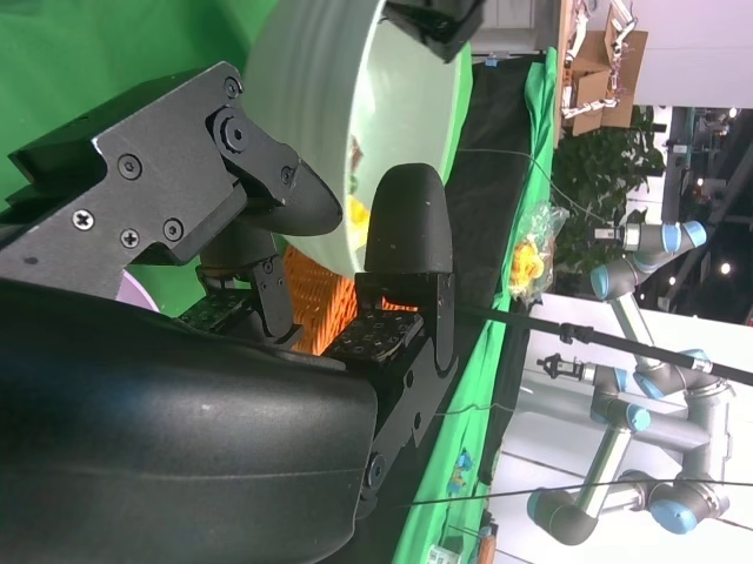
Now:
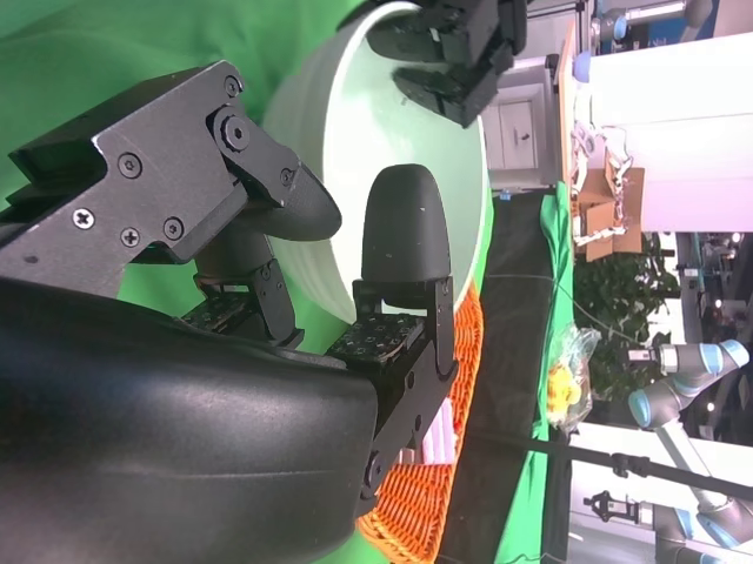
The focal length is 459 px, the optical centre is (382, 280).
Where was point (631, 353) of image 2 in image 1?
[597, 231]
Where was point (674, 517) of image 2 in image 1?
[613, 375]
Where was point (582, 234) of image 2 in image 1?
[571, 106]
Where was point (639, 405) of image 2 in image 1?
[599, 280]
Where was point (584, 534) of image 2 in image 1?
[534, 387]
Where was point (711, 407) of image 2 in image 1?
[672, 280]
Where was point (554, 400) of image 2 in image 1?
[518, 274]
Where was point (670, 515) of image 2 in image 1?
[609, 373]
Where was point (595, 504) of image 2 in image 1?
[547, 364]
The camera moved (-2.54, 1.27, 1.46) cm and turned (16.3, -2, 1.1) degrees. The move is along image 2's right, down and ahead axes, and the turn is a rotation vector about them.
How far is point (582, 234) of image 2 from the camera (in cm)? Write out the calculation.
Match in image 1: (571, 106)
Lens distortion: small
With the camera's turn undone = (571, 106) rotated by (-16.3, 2, -1.1) degrees = (575, 239)
Parallax in x = 575 - 582 = -7 px, too small to triangulate
Depth: about 209.7 cm
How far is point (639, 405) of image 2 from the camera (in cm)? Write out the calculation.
Match in image 1: (599, 280)
Lens distortion: small
With the camera's turn undone = (599, 280) rotated by (-16.3, 2, -1.1) degrees = (630, 411)
Parallax in x = 630 - 639 = -9 px, too small to triangulate
Depth: about 145.6 cm
